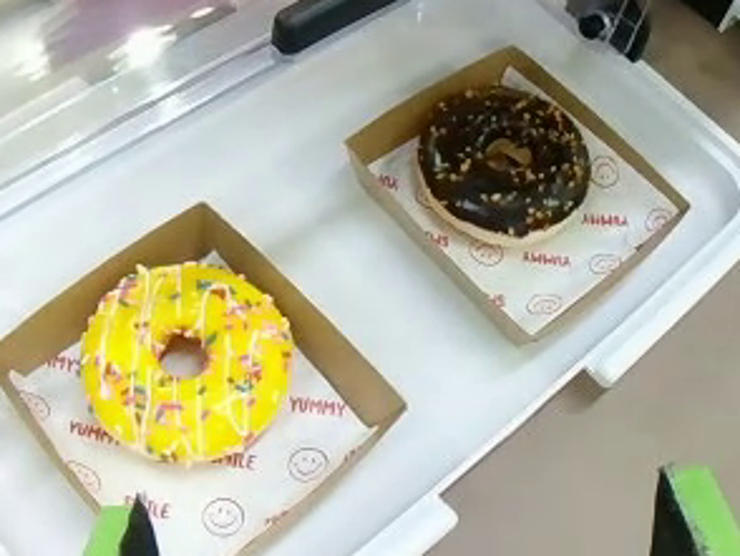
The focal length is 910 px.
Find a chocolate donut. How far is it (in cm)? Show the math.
Pixel: (502, 162)
Edges: (419, 164), (587, 164)
Span in the image = 587 − 419 = 168 px
Actual span ≈ 9.2 cm
Distance from the camera = focal length × actual span / span in the image = 910 × 9.2 / 168 = 49.8 cm
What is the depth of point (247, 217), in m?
0.47
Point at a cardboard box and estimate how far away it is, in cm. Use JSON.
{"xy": [401, 124], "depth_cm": 48.6}
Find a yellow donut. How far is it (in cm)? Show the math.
Pixel: (172, 416)
Edges: (81, 362), (290, 362)
Span in the image = 290 − 81 = 209 px
Actual span ≈ 9.3 cm
Distance from the camera = focal length × actual span / span in the image = 910 × 9.3 / 209 = 40.5 cm
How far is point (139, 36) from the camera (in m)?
0.29
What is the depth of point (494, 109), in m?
0.49
